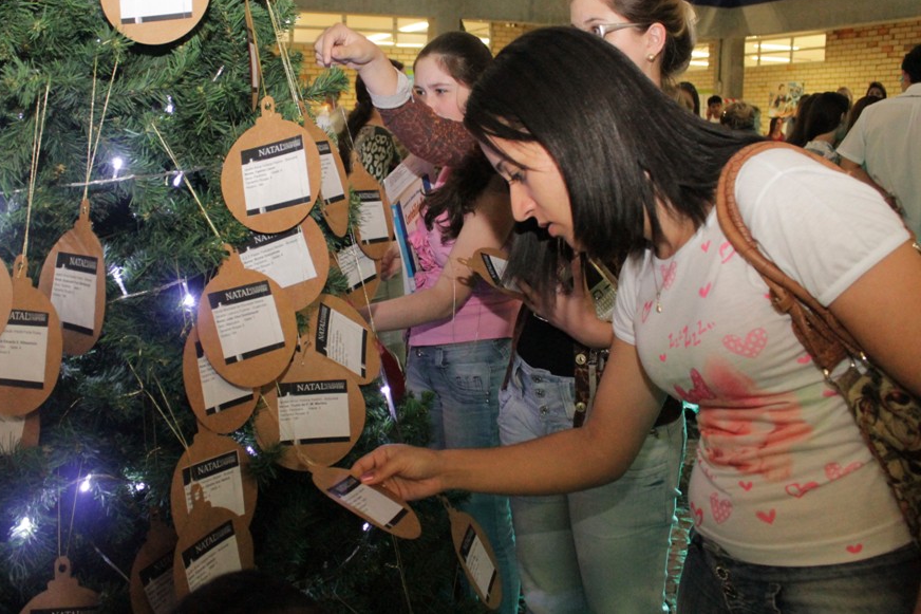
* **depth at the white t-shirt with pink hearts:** 153 cm.
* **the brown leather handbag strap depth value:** 146 cm.
